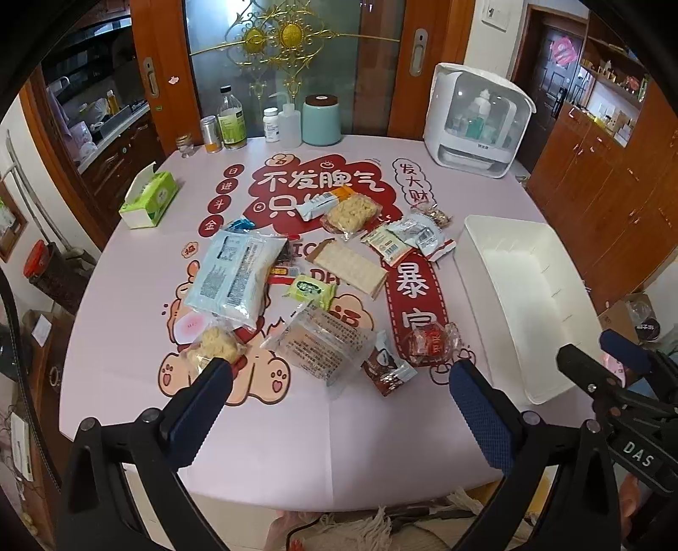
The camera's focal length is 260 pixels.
Where along the depth axis is the teal canister located at [321, 119], counting from the camera? about 0.573 m
What's the distance from my viewpoint to the surface at [449, 270]? about 0.431 m
How far does the large pale-blue bag located at [233, 276] lie from the point of view of this shot? about 0.368 m
Find the real distance, not the image one, between the pink counter located at [127, 339] and the white domed cabinet located at [479, 115]. about 0.912 m
Depth of the squeeze bottle located at [290, 123] from the viewer? about 0.582 m
distance from the teal canister located at [321, 119] to the green tissue box located at [148, 199]? about 0.461 m
When you look at this photo, can you tell me which of the two, the pink counter located at [127, 339] or the white domed cabinet located at [479, 115], is positioned farther away from the camera that took it? the white domed cabinet
Could you estimate how much farther the small green packet located at [309, 290] is from the camera than the small brown-and-blue packet located at [388, 369]? about 0.059 m
